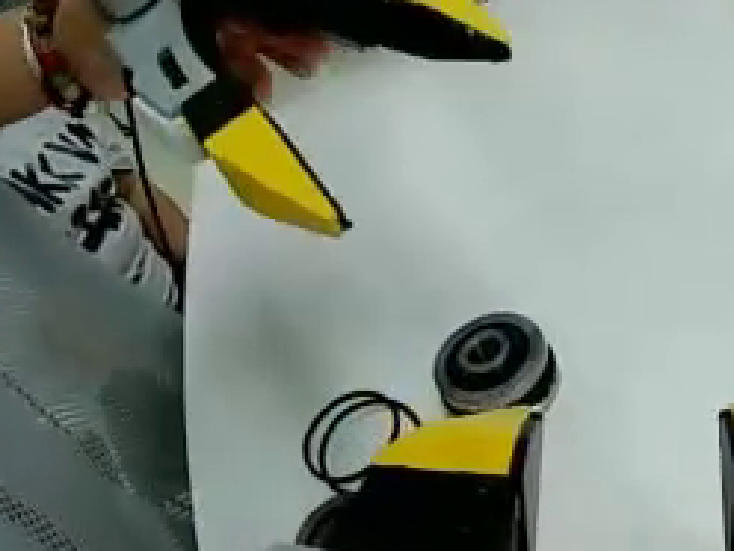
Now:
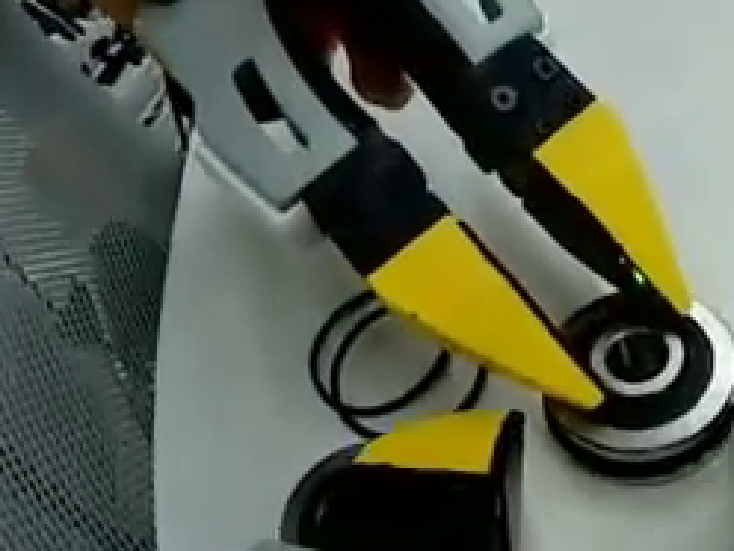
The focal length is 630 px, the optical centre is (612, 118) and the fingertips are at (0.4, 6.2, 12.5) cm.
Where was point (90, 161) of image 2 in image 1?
[98, 321]
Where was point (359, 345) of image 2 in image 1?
[340, 433]
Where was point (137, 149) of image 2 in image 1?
[131, 306]
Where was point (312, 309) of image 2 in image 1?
[306, 406]
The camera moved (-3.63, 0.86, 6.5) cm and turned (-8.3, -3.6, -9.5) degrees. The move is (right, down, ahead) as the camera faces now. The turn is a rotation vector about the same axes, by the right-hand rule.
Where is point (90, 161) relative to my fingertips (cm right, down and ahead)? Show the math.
In image 1: (98, 321)
Lens distortion: too large to triangulate
Estimated depth ≈ 21.0 cm
Right of the camera ≈ -23.5 cm
Down from the camera ≈ 1.9 cm
Offset = (right, down, depth) − fingertips = (-23.5, 1.9, 21.0) − (0.4, 6.2, 12.5) = (-23.9, -4.3, 8.5) cm
Between the fingers? no
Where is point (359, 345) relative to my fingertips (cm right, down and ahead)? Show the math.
In image 1: (340, 433)
Lens distortion: too large to triangulate
Estimated depth ≈ 15.6 cm
Right of the camera ≈ -7.0 cm
Down from the camera ≈ 6.3 cm
Offset = (right, down, depth) − fingertips = (-7.0, 6.3, 15.6) − (0.4, 6.2, 12.5) = (-7.4, 0.1, 3.1) cm
Between the fingers? no
